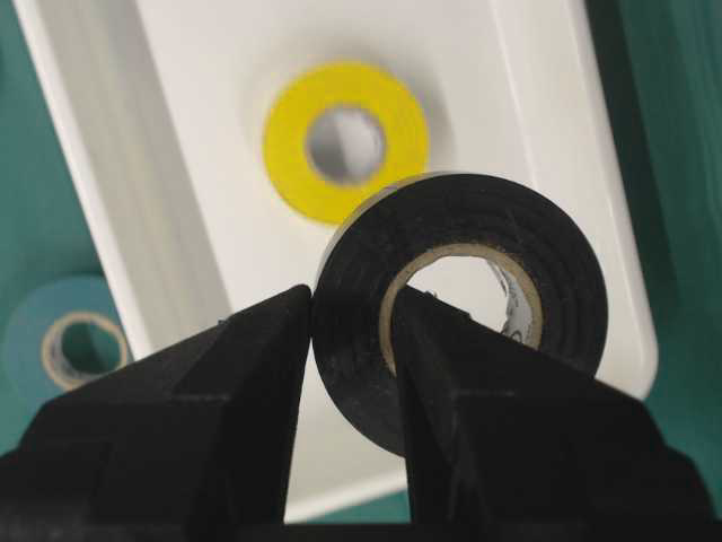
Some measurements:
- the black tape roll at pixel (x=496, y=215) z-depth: 15.0 cm
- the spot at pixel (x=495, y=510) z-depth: 7.7 cm
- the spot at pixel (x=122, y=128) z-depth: 31.7 cm
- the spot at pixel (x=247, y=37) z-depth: 32.9 cm
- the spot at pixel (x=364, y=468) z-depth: 33.7 cm
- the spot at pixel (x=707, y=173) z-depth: 36.5 cm
